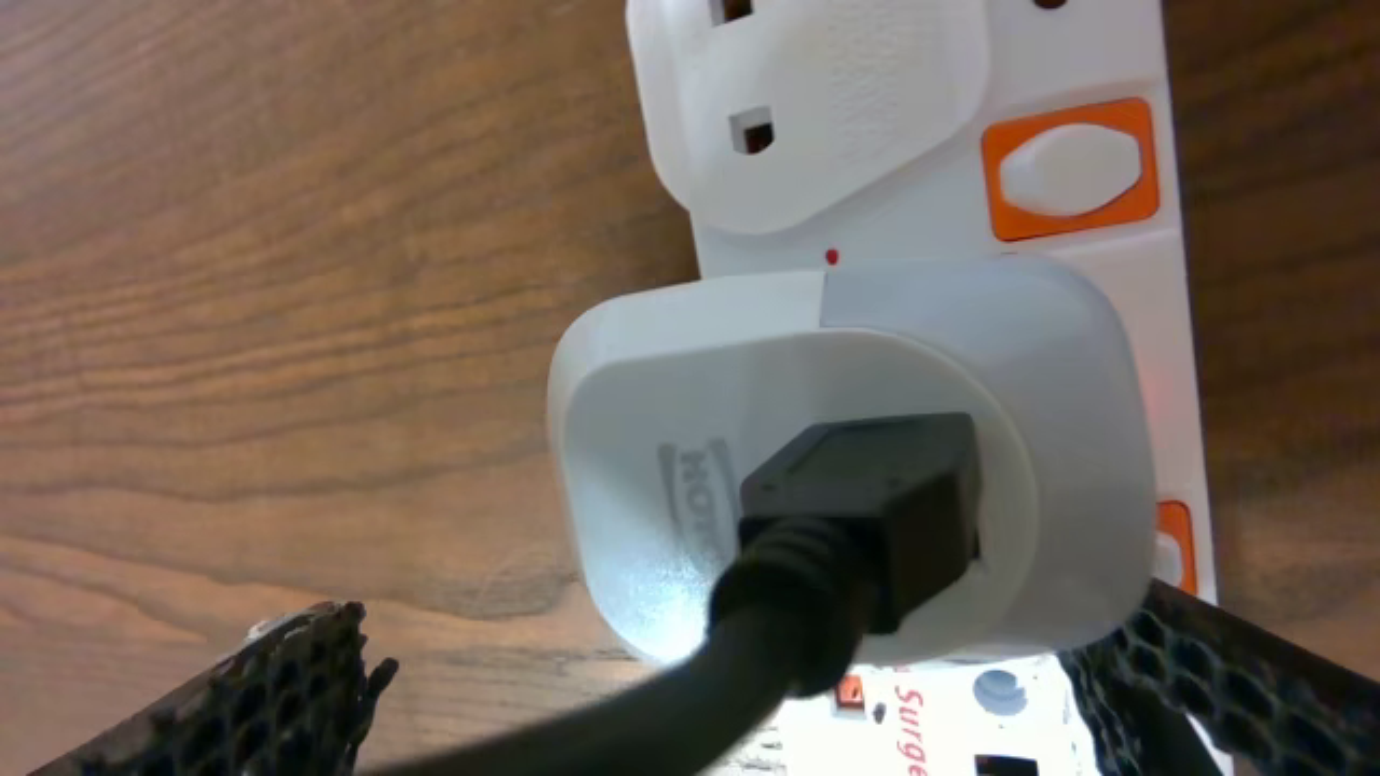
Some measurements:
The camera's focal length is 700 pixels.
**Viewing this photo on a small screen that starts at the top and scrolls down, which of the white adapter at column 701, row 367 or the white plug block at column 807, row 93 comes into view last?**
The white adapter

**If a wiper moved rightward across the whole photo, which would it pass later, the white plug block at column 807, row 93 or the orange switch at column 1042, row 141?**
The orange switch

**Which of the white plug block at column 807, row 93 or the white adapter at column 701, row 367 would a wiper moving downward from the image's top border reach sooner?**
The white plug block

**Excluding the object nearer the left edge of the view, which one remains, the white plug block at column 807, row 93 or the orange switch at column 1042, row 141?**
The orange switch

